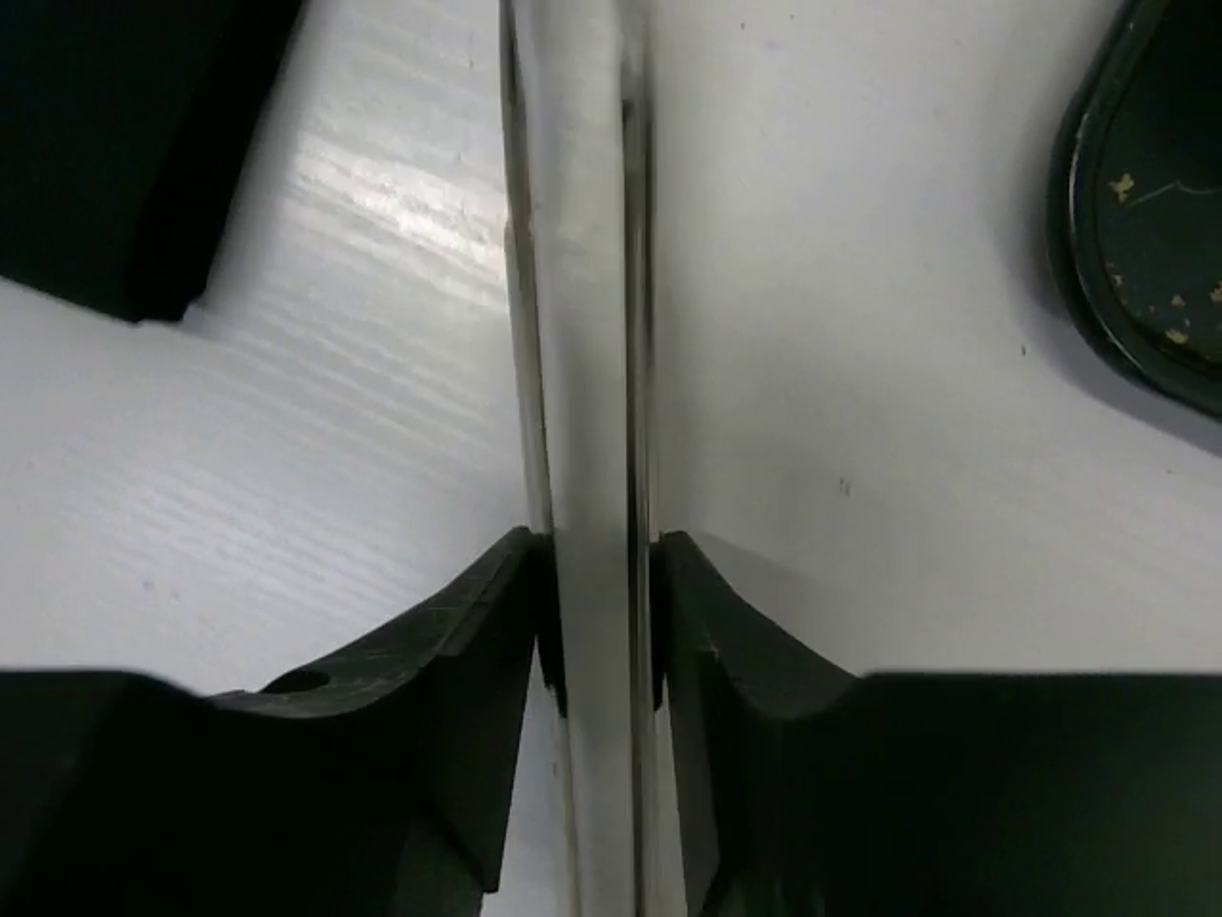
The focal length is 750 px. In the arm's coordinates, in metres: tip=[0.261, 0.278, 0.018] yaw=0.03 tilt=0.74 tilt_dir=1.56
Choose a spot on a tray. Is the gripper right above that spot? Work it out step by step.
Tray: at (1146, 230)
Where the gripper would land: (599, 542)
Error right in the image ~ 0.111 m
Error up in the image ~ 0.064 m
Image right, in the arm's axes = (cos(yaw), sin(yaw)) = (cos(0.03), sin(0.03)) = (1.000, 0.030)
Image up, in the arm's axes = (-sin(yaw), cos(yaw)) = (-0.030, 1.000)
Move = error right * image right + error up * image up = 0.111 * (1.000, 0.030) + 0.064 * (-0.030, 1.000) = (0.109, 0.067) m
Goal = tip + move = (0.261, 0.278) + (0.109, 0.067) = (0.370, 0.345) m
Length of the move = sqrt(0.109**2 + 0.067**2) = 0.128 m
Lined up (within 0.02 m)? 0.128 >= 0.02, so no
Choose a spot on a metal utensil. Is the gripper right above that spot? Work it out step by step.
Metal utensil: at (575, 287)
Where the gripper would land: (599, 542)
Error right in the image ~ -0.004 m
Error up in the image ~ 0.051 m
Image right, in the arm's axes = (cos(yaw), sin(yaw)) = (cos(0.03), sin(0.03)) = (1.000, 0.030)
Image up, in the arm's axes = (-sin(yaw), cos(yaw)) = (-0.030, 1.000)
Move = error right * image right + error up * image up = -0.004 * (1.000, 0.030) + 0.051 * (-0.030, 1.000) = (-0.006, 0.051) m
Goal = tip + move = (0.261, 0.278) + (-0.006, 0.051) = (0.255, 0.329) m
Length of the move = sqrt((-0.006)**2 + 0.051**2) = 0.051 m
Lined up (within 0.02 m)? 0.051 >= 0.02, so no
